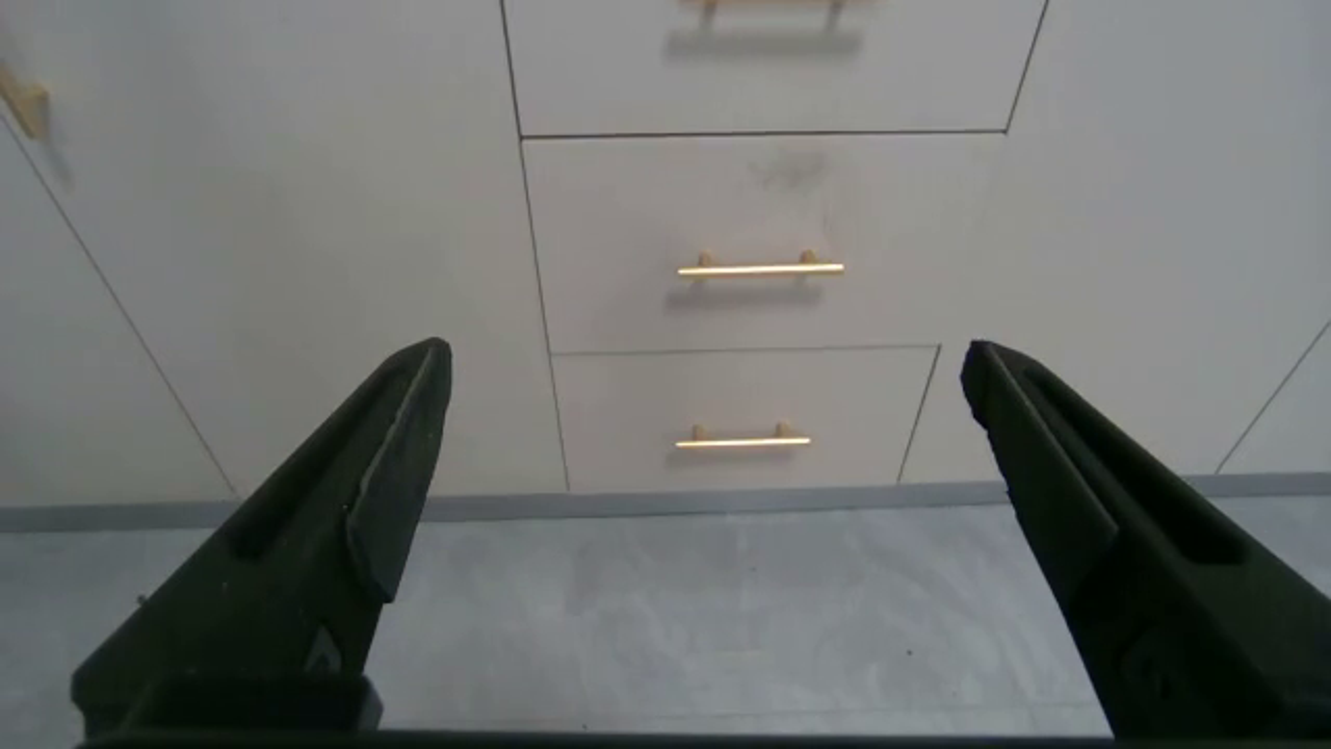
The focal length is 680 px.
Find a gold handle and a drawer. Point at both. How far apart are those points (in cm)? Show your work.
Gold handle: at (783, 440), depth ≈ 84.1 cm
Drawer: at (843, 394), depth ≈ 80.8 cm
Offset across the image ≈ 8.8 cm
Depth offset = 84.1 - 80.8 = 3.3 cm
Straight-line distance = √(offset across the image² + depth offset²) = √(8.8² + 3.3²) = 9.4 cm
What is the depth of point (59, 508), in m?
0.877
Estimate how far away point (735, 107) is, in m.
0.575
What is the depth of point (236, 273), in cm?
65.6
